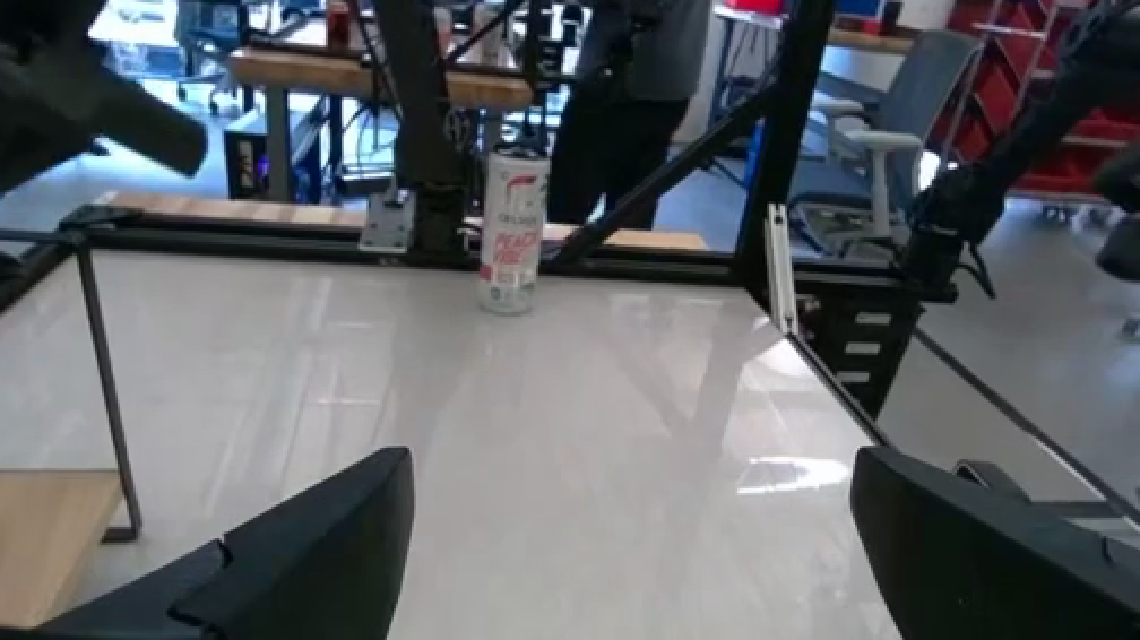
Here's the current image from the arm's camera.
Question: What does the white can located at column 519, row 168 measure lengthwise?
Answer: The longest side of the white can located at column 519, row 168 is approximately 169 millimetres.

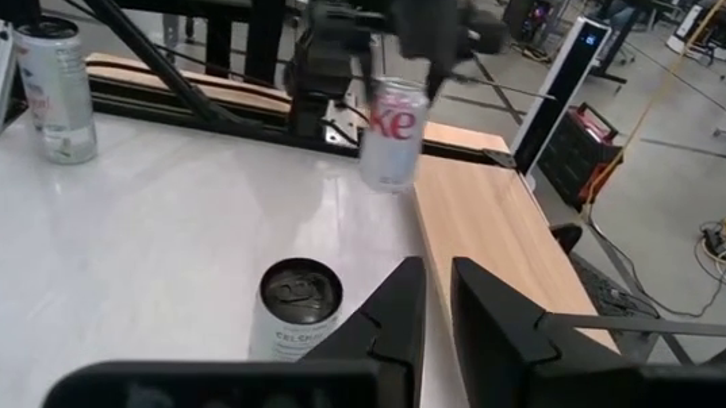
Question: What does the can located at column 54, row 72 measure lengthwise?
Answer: The longest side of the can located at column 54, row 72 is approximately 157 millimetres.

